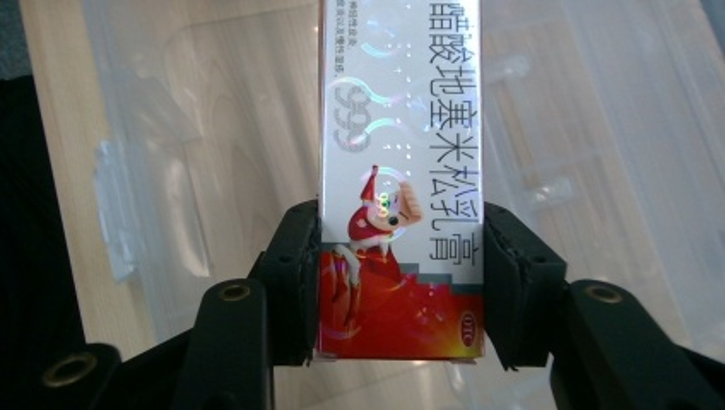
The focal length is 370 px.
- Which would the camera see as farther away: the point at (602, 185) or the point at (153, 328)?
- That's the point at (602, 185).
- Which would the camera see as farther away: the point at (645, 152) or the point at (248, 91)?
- That's the point at (645, 152).
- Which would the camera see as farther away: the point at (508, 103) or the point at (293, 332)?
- That's the point at (508, 103).
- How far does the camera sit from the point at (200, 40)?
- Depth: 292 mm.
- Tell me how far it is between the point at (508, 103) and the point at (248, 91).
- About 220 mm.
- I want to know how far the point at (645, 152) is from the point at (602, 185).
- Around 57 mm.
